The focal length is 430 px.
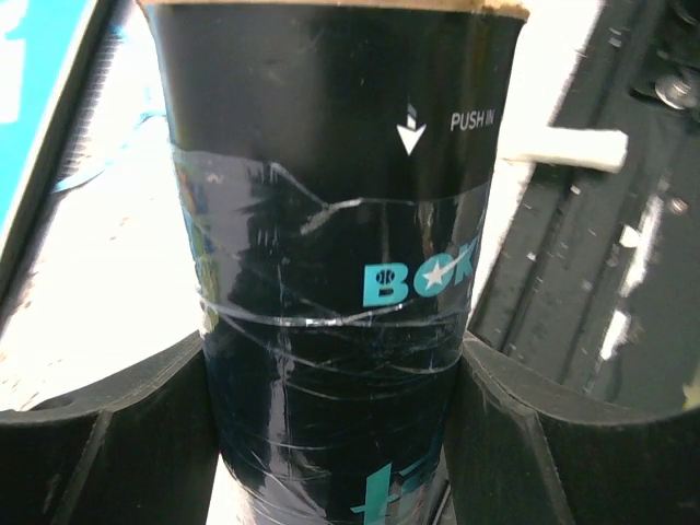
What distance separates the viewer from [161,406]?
0.274 ft

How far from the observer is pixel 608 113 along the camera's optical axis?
35.6 centimetres

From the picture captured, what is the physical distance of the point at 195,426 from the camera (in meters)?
0.101

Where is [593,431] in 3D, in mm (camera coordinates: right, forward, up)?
(26, 46, -18)

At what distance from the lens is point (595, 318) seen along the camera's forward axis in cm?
32.0

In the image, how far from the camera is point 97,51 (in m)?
0.405

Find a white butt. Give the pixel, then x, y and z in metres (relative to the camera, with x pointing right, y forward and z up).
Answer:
(563, 148), at (0.164, 0.330, 0.093)

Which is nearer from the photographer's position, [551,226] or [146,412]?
[146,412]

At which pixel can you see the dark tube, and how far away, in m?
(329, 163), 0.061 m

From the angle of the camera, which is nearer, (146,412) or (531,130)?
(146,412)

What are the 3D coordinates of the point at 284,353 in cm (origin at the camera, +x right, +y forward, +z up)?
(-1.2, 7.8, -1.6)

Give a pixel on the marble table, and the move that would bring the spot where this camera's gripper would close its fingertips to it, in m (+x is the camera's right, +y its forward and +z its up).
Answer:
(100, 273), offset (-0.214, 0.221, 0.013)

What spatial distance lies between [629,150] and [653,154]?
1.8cm

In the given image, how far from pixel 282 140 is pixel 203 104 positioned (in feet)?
0.045

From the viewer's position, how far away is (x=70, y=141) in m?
0.391

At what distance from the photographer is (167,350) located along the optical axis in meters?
0.106

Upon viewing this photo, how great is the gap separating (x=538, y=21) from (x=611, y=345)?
28.7cm

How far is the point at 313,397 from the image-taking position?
0.268 feet

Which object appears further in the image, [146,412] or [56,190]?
[56,190]

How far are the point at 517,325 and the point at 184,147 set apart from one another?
0.307 meters

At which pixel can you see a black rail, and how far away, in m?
(614, 273), 0.326 m
